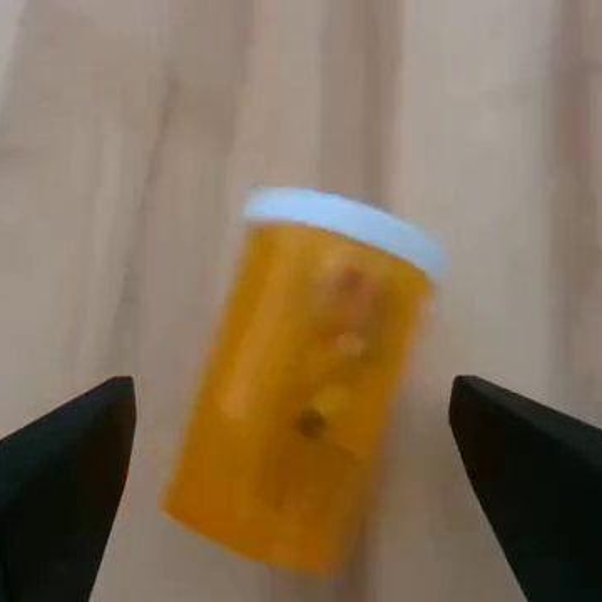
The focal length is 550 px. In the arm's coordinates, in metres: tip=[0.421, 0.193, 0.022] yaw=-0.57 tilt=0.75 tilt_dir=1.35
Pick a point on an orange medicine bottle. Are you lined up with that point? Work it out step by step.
Orange medicine bottle: pixel (340, 270)
Where the gripper would land if lowered vertically: (293, 396)
Error right in the picture ≈ 0.012 m
Error up in the picture ≈ 0.022 m
Picture right, in the arm's axes = (cos(yaw), sin(yaw)) = (cos(-0.57), sin(-0.57)) = (0.842, -0.540)
Picture up, in the arm's axes = (-sin(yaw), cos(yaw)) = (0.540, 0.842)
Move = error right × picture right + error up × picture up = 0.012 × (0.842, -0.540) + 0.022 × (0.540, 0.842) = (0.022, 0.012) m
New position = tip + move = (0.421, 0.193) + (0.022, 0.012) = (0.443, 0.205) m
Distance to move = √(0.022² + 0.012²) = 0.025 m
Lined up (within 0.02 m)? 0.025 ≥ 0.02, so no
